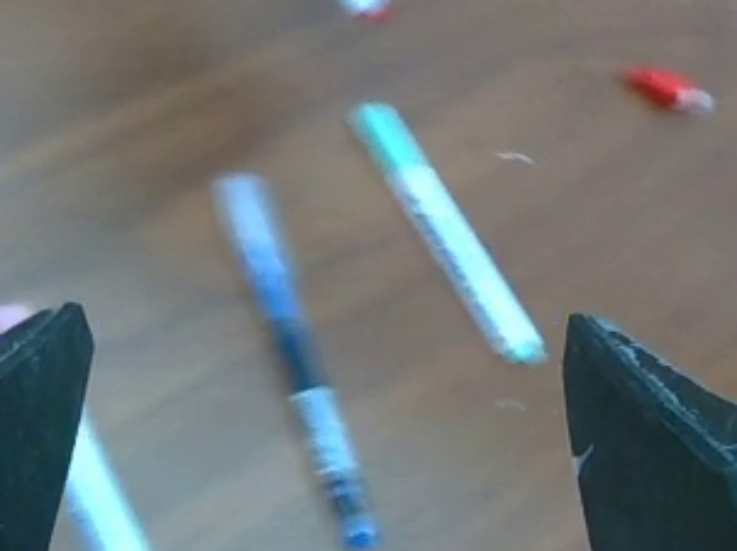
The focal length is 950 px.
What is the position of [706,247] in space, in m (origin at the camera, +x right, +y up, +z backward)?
(0.167, 0.014, -0.470)

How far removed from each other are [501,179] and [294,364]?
0.134 meters

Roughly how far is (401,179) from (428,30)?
0.078 metres

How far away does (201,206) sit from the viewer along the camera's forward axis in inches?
13.80

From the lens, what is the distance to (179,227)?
345 mm

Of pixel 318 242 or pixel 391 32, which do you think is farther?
pixel 391 32

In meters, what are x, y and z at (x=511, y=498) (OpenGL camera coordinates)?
(0.056, -0.087, -0.383)

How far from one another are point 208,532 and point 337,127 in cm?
16.3

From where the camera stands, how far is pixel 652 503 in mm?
104

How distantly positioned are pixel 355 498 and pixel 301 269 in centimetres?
8.5

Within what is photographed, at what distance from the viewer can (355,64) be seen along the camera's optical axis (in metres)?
0.398

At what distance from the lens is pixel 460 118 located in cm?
41.7

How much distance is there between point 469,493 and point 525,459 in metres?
0.030

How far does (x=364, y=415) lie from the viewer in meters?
0.362

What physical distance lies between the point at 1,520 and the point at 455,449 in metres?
0.275

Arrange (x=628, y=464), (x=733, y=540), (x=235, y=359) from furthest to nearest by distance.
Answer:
1. (x=235, y=359)
2. (x=628, y=464)
3. (x=733, y=540)

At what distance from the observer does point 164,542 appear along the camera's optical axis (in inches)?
12.53

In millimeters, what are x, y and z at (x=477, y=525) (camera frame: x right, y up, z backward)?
(41, -95, -374)

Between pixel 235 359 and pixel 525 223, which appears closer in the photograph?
pixel 235 359

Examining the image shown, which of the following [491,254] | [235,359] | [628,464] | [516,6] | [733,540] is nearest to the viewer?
[733,540]

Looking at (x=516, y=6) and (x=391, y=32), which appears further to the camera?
(x=516, y=6)

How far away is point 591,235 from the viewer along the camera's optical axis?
17.19 inches

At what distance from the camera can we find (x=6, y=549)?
0.389 feet
